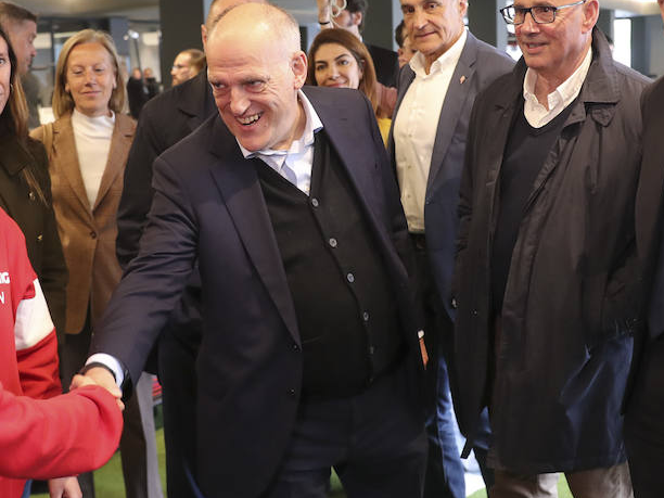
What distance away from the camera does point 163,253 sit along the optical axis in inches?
84.2

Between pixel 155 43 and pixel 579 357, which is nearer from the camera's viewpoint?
pixel 579 357

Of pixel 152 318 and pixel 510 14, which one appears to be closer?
pixel 152 318

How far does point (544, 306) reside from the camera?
2.37m

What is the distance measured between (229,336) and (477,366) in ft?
2.26

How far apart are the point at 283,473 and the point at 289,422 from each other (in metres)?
0.13

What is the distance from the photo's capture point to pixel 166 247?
2143 millimetres

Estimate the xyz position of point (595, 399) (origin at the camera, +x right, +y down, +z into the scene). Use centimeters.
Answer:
(64, 37, 246)

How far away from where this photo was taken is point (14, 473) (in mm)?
1363

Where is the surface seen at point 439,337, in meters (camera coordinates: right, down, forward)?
(0.33, 0.27, 3.07)

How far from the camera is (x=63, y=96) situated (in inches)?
135

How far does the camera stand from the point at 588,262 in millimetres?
2340

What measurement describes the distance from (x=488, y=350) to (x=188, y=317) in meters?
0.90

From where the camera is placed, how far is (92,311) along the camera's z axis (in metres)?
3.42

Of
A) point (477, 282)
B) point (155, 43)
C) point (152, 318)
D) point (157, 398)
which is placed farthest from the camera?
point (155, 43)

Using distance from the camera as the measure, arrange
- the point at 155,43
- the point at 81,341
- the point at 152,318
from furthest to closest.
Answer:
the point at 155,43, the point at 81,341, the point at 152,318

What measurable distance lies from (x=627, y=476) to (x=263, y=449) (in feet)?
3.30

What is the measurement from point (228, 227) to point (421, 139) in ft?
3.83

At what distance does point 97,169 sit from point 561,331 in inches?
70.7

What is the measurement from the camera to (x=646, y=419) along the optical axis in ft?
7.09

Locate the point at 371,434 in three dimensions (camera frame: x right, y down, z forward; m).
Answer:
(0.09, 0.44, 2.35)

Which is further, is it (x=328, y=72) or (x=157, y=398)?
(x=157, y=398)

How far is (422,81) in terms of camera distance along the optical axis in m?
3.27
